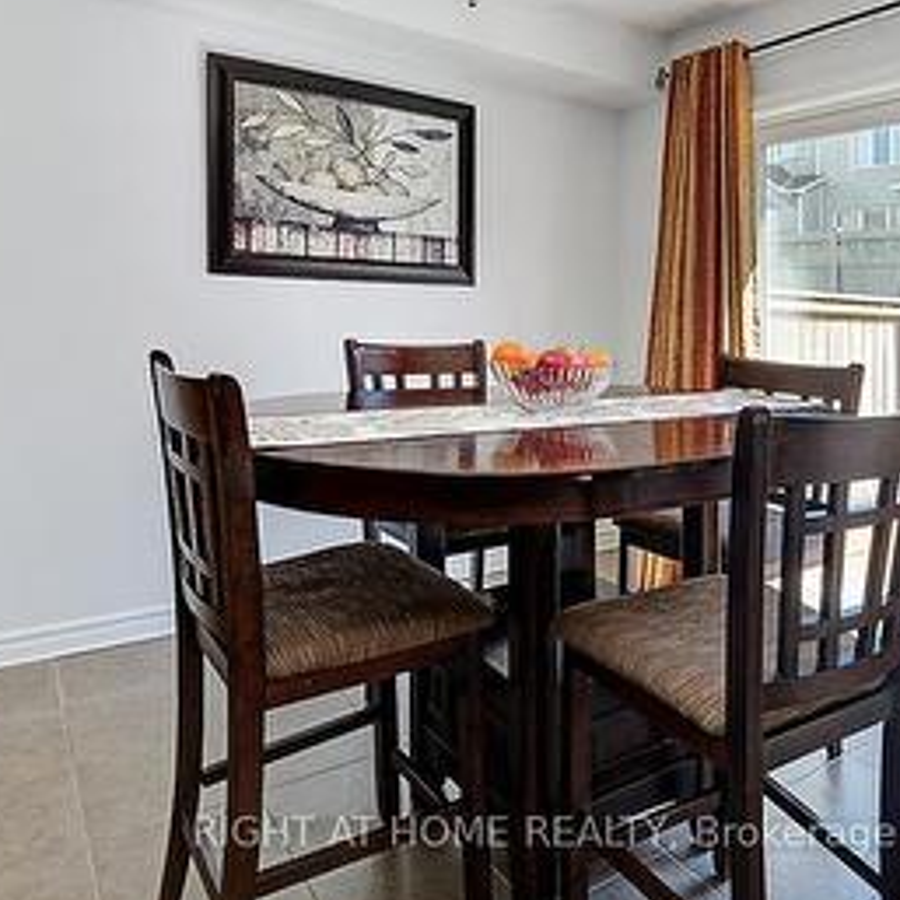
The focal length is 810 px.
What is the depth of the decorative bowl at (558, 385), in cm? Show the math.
Opposite edges: (495, 380), (609, 377)
Physical size: about 27.7 cm
Size in pixels = sqrt((609 - 495)^2 + (380 - 377)^2) = 114 px
Distance = focal length * physical size / size in pixels = 810 * 27.7 / 114 = 196.8 cm
